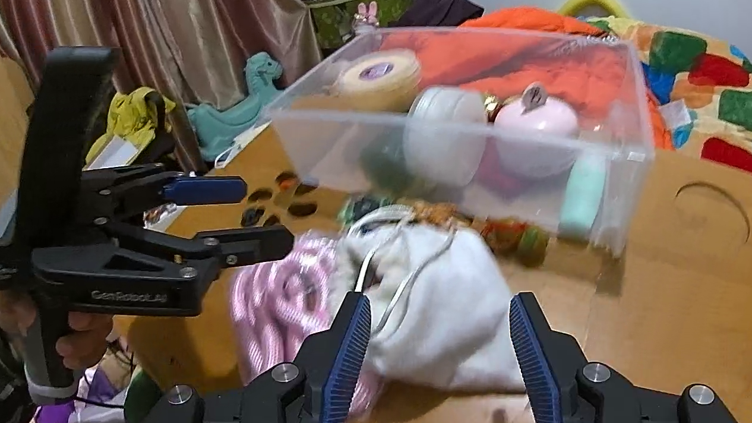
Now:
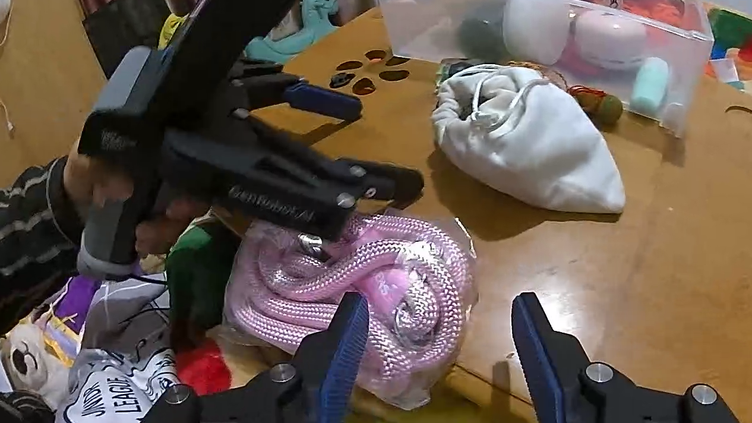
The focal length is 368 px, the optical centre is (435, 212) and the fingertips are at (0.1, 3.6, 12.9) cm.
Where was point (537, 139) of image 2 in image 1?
[425, 339]
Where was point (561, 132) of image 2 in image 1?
[454, 324]
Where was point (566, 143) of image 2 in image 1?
[462, 334]
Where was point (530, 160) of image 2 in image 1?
[420, 360]
